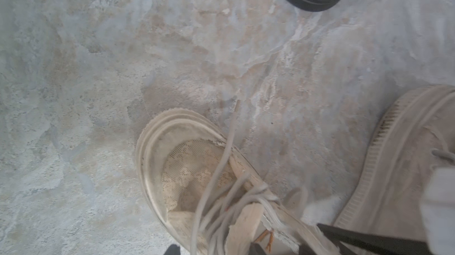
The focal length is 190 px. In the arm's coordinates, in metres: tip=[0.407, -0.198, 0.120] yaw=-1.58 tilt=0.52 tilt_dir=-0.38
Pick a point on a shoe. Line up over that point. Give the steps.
Shoe: pixel (427, 132)
Spot straight below the gripper: (195, 196)
Offset right in the image ~ 0.237 m
Offset up in the image ~ 0.062 m
Image right, in the arm's axes = (cos(yaw), sin(yaw)) = (cos(-1.58), sin(-1.58)) = (-0.009, -1.000)
Image up, in the arm's axes = (-sin(yaw), cos(yaw)) = (1.000, -0.009)
Move = offset right * image right + offset up * image up = 0.237 * (-0.009, -1.000) + 0.062 * (1.000, -0.009) = (0.060, -0.238) m
New position = tip + move = (0.407, -0.198) + (0.060, -0.238) = (0.467, -0.436) m
Length of the move = sqrt(0.060**2 + (-0.238)**2) = 0.245 m
Already lined up (within 0.02 m)? 0.245 >= 0.02, so no
